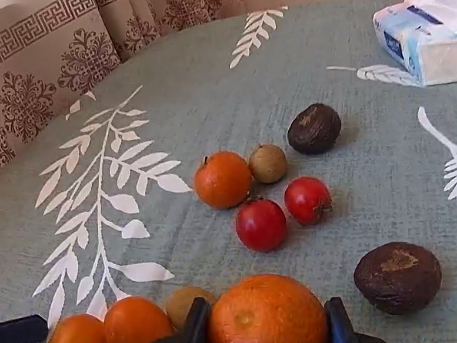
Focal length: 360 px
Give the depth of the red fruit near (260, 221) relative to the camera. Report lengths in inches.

7.8 in

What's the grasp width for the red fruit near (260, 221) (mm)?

28 mm

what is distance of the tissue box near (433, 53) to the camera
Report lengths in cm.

26.8 cm

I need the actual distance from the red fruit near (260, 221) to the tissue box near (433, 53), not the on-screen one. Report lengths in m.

0.220 m

